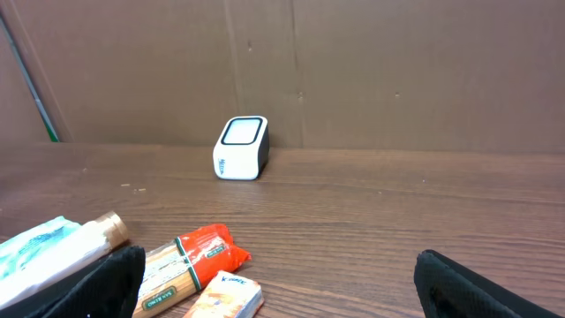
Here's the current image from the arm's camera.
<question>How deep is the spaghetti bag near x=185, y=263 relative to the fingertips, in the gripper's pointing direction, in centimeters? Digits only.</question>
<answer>16.4</answer>
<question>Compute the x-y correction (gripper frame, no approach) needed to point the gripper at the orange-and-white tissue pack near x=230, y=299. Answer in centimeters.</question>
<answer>left 4.7; down 16.4</answer>
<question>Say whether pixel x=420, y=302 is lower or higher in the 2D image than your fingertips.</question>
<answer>lower</answer>
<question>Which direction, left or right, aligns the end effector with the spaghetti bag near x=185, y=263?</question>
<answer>left</answer>
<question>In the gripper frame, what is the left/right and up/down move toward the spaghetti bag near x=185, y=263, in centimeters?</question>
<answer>left 10.4; down 16.5</answer>
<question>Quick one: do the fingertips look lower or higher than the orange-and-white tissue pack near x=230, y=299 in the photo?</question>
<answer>higher</answer>
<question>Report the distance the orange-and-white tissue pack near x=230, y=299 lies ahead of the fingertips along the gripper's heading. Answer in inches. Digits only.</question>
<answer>4.7</answer>
